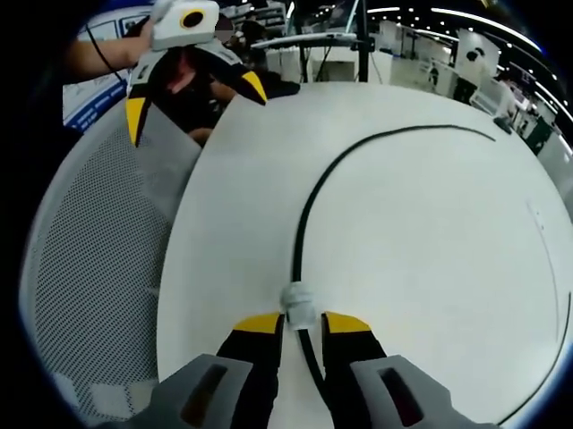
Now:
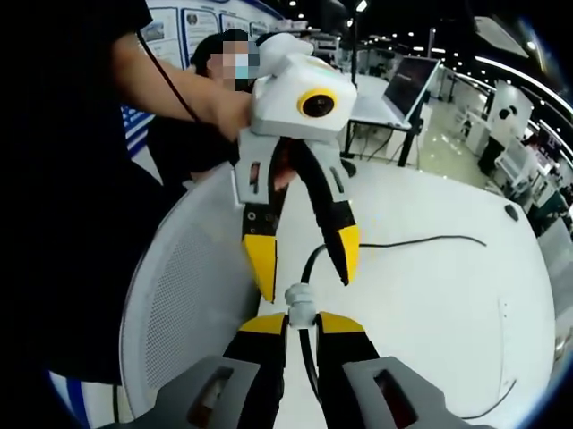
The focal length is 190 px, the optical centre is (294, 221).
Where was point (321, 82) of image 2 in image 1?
moved
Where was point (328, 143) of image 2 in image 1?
moved
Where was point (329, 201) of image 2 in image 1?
moved
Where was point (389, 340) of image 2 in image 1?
[405, 284]
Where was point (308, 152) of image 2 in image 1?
moved
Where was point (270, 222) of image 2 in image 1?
moved
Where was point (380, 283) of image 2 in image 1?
[358, 188]
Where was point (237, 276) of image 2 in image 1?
[142, 223]
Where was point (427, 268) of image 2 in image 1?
[427, 164]
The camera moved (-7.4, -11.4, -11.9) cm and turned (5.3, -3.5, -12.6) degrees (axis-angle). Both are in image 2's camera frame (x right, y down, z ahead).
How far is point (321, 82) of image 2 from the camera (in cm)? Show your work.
Match in image 1: it moved, so can't triangulate
Depth by eye ≈ 9.5 cm
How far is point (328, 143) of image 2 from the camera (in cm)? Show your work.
Match in image 1: it moved, so can't triangulate
Depth by eye ≈ 16.0 cm
